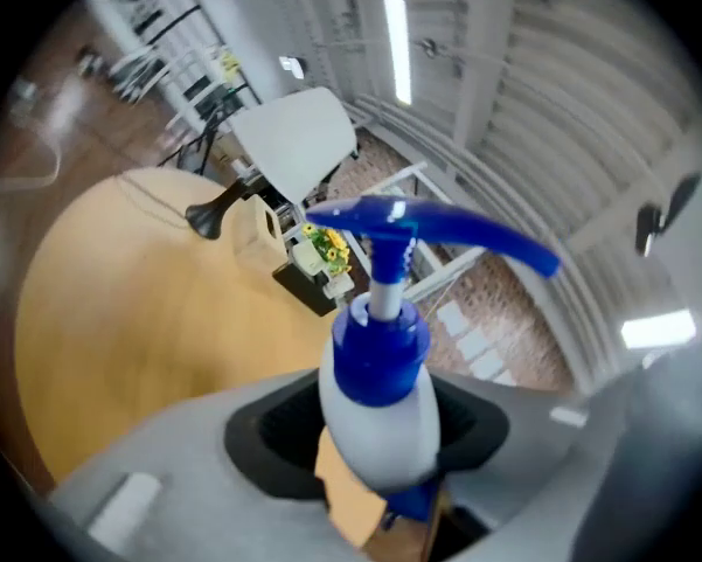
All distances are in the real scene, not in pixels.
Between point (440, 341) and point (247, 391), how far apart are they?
177.4cm

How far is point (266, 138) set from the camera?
21.1 centimetres

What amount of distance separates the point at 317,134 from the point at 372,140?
3103mm

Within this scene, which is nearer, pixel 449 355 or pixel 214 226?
pixel 214 226

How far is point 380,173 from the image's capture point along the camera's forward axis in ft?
7.339

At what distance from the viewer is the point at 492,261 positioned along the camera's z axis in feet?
5.096

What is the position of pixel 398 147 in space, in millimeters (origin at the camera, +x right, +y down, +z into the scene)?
(717, -2068, 2293)

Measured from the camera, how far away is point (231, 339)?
0.261 metres

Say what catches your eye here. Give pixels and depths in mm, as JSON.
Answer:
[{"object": "soap dispenser", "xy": [380, 407], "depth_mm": 66}]

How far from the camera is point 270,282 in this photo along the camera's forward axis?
1.582ft

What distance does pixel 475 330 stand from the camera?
4.708ft

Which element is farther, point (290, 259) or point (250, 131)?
point (290, 259)

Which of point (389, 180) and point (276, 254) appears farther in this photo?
point (389, 180)

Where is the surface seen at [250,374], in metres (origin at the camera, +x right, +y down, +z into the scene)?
(-0.167, 0.153, 0.251)

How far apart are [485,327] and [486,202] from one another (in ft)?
4.919

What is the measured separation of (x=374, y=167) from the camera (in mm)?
2291

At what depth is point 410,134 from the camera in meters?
2.023

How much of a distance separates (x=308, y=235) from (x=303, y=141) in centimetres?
33.0
